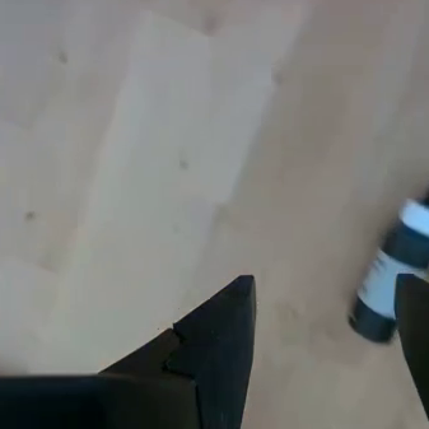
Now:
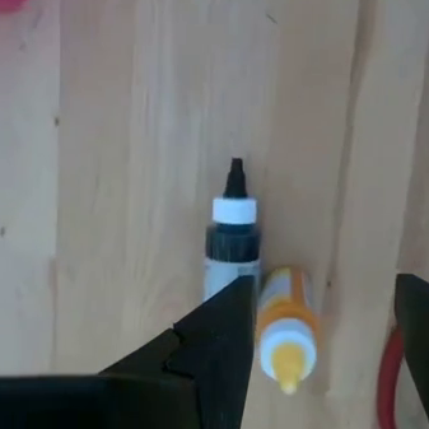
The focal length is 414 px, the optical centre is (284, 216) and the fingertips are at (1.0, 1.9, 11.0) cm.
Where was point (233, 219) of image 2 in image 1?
[420, 226]
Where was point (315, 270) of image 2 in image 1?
out of view
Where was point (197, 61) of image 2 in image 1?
out of view
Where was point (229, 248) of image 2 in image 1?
[409, 251]
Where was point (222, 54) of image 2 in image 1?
out of view
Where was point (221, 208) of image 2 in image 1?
[412, 213]
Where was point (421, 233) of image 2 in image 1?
out of view
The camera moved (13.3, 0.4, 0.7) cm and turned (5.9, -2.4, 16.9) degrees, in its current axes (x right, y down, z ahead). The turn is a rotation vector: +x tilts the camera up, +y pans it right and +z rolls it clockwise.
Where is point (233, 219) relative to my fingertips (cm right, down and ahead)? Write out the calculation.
Match in image 1: (420, 226)
Lens distortion: small
Without the rotation = (420, 226) rotated by (-5.9, 2.4, -16.9) degrees = (443, 225)
Disparity in x = 443 − 233 = 210 px
Pixels from centre = 443 − 284 = 159 px
Depth = (focal length × move right − pixels from centre × move ahead) ÷ disparity = (414 × 13.3 − 159 × 0.7) ÷ 210 = (5506.2 − 111.3) ÷ 210 = 5394.9 ÷ 210 = 25.7 cm
Right of the camera = (x − centre x) × depth ÷ focal length = (233 − 284) × 25.7 ÷ 414 = -3.2 cm
Down from the camera = (y − centre y) × depth ÷ focal length = (219 − 216) × 25.7 ÷ 414 = 0.2 cm
From the fingertips = (right, down, depth) − fingertips = (-3.2, 0.2, 25.7) − (1.0, 1.9, 11.0) = (-4.2, -1.7, 14.7) cm
Is that point where the fingertips would close? no
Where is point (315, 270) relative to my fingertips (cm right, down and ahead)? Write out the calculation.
Match in image 1: out of view, so can't triangulate
Depth ≈ 28.6 cm
Right of the camera = (x − centre x) × depth ÷ focal length = (315 − 284) × 28.6 ÷ 414 = 2.1 cm
Down from the camera = (y − centre y) × depth ÷ focal length = (270 − 216) × 28.6 ÷ 414 = 3.7 cm
From the fingertips = (right, down, depth) − fingertips = (2.1, 3.7, 28.6) − (1.0, 1.9, 11.0) = (1.1, 1.8, 17.6) cm
Is that point where the fingertips would close? no
